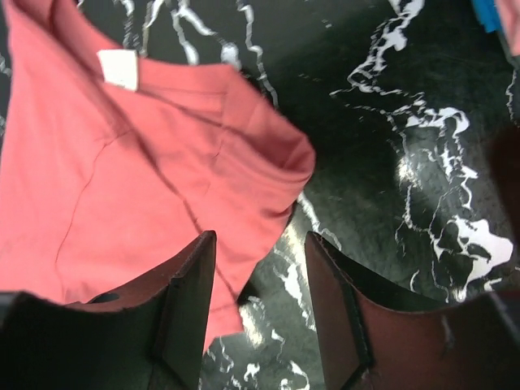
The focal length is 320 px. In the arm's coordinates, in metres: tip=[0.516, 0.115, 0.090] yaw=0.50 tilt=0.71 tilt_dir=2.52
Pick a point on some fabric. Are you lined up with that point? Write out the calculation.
Fabric: pixel (116, 174)
Spot straight below the gripper: (294, 205)
Error right in the image ≈ -0.148 m
Error up in the image ≈ 0.013 m
Image right, in the arm's axes = (cos(yaw), sin(yaw)) = (cos(0.50), sin(0.50)) = (0.878, 0.479)
Image up, in the arm's axes = (-sin(yaw), cos(yaw)) = (-0.479, 0.878)
Move = error right · image right + error up · image up = -0.148 · (0.878, 0.479) + 0.013 · (-0.479, 0.878) = (-0.136, -0.059) m
Goal = tip + move = (0.516, 0.115) + (-0.136, -0.059) = (0.380, 0.056) m
Distance to move = √((-0.136)² + (-0.059)²) = 0.148 m
Lined up (within 0.02 m)? 0.148 ≥ 0.02, so no
